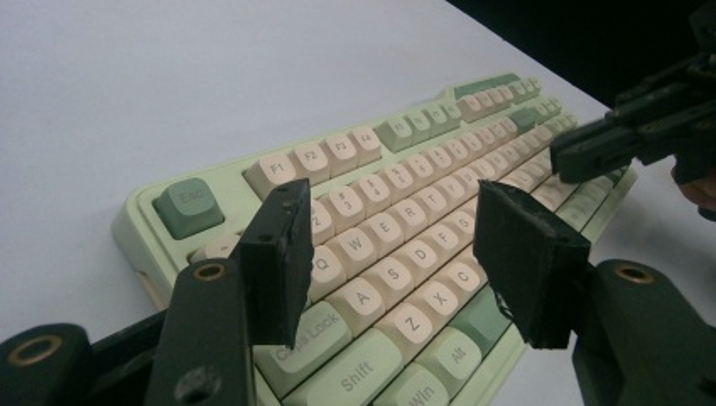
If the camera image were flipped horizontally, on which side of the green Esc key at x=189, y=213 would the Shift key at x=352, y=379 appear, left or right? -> left
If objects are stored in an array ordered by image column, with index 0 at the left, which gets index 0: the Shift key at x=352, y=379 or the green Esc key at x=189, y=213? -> the green Esc key
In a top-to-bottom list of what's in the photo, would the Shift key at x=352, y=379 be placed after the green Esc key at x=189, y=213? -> yes
